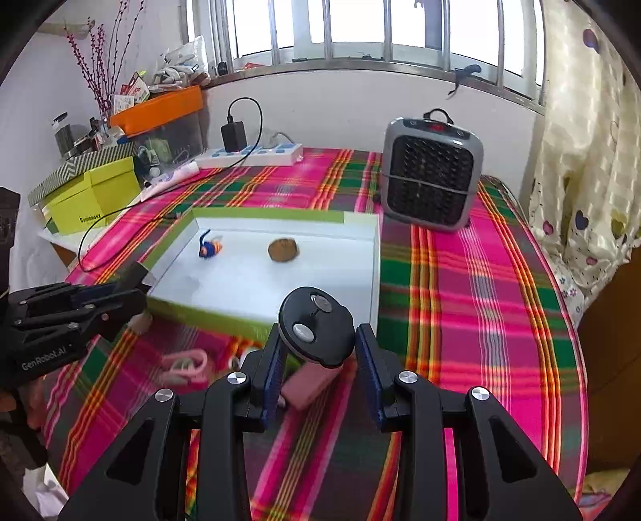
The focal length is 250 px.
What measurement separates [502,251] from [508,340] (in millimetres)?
139

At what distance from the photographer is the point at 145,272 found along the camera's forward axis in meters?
0.152

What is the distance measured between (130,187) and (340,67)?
56.5cm

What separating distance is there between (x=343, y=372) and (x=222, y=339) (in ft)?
0.348

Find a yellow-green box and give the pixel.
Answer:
(92, 197)

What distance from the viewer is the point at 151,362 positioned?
0.177 meters

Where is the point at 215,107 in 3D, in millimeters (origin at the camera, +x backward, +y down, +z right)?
(-562, -470, -302)

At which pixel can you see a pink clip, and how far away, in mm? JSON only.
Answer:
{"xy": [187, 362], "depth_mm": 167}

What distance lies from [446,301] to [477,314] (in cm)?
3.5

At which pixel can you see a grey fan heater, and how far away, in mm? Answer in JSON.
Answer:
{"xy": [431, 176], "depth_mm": 238}

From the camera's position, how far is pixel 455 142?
0.663 feet

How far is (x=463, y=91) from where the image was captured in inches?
15.00

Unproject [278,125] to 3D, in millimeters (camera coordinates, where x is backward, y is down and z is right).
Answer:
(-573, -381, -108)

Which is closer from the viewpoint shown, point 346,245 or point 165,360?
point 165,360

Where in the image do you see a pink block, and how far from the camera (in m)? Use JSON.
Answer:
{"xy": [309, 388], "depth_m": 0.145}

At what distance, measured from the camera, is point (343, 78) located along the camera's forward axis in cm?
44.9

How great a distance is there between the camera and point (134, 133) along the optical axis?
0.439 metres

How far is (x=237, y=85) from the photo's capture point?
50.5cm

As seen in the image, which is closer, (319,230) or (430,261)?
(430,261)

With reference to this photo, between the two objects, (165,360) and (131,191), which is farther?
(131,191)

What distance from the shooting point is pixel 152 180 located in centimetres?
51.1
